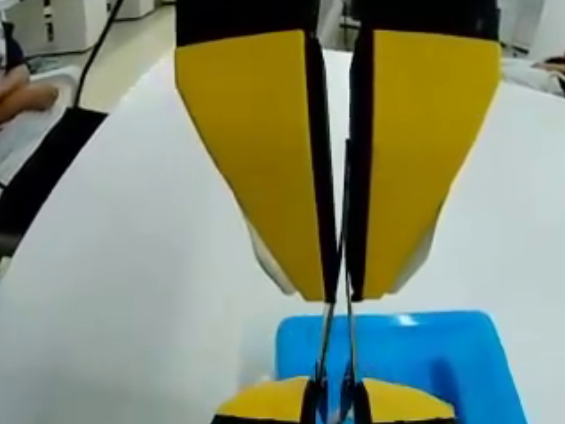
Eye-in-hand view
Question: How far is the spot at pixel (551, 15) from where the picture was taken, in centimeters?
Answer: 296.5

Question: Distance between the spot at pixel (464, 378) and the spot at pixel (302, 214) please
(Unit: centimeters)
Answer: 19.7

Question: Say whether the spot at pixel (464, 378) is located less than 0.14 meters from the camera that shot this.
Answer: no

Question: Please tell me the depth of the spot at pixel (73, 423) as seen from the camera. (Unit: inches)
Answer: 7.0

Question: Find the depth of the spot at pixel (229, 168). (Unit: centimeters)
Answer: 6.0

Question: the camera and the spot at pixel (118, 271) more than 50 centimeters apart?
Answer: no

